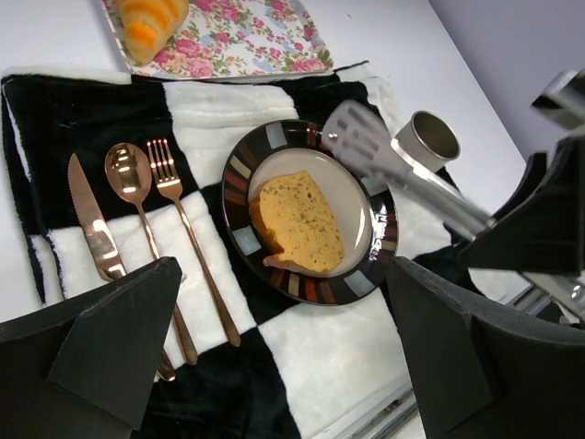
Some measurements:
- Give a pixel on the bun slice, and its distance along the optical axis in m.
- <295, 222>, 0.368m
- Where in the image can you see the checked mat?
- <228, 100>
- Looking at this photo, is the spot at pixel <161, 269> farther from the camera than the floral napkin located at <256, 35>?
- no
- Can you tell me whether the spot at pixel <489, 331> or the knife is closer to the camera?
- the spot at pixel <489, 331>
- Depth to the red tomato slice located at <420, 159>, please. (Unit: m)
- can't see any red tomato slice
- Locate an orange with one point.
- orange not visible
